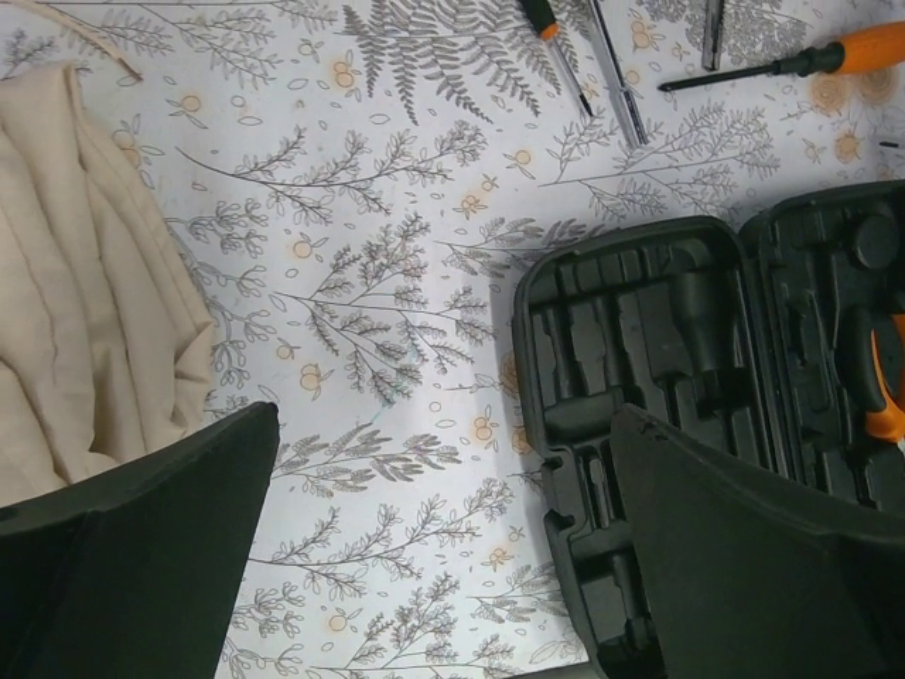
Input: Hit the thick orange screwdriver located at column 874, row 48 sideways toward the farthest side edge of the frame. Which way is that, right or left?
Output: Left
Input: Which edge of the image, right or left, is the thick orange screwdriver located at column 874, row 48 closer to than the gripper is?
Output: Right
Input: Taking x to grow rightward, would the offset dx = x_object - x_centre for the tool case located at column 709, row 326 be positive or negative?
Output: Positive
